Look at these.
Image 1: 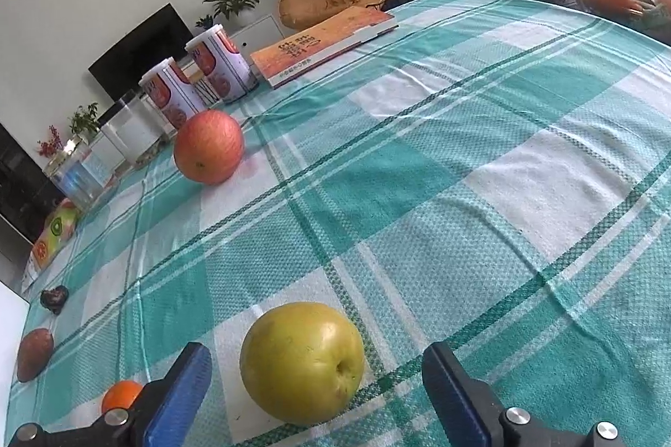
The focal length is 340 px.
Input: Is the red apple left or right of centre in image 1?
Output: left
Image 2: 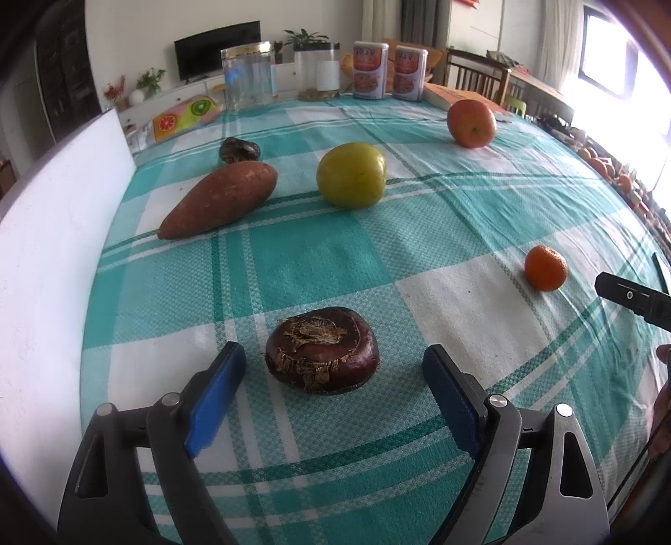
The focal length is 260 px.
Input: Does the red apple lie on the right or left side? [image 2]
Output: right
